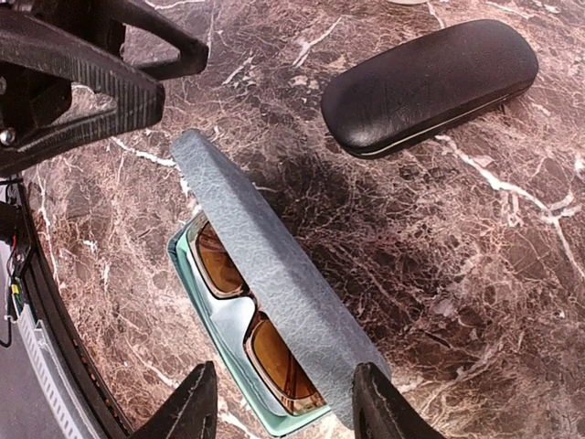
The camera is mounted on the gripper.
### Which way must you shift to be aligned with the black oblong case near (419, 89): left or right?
right

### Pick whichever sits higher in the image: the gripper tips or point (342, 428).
the gripper tips

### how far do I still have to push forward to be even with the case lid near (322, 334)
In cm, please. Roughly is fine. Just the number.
2

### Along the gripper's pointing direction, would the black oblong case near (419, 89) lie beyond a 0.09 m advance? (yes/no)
yes

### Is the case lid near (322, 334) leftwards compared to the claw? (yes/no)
no

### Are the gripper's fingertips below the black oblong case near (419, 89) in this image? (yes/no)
yes

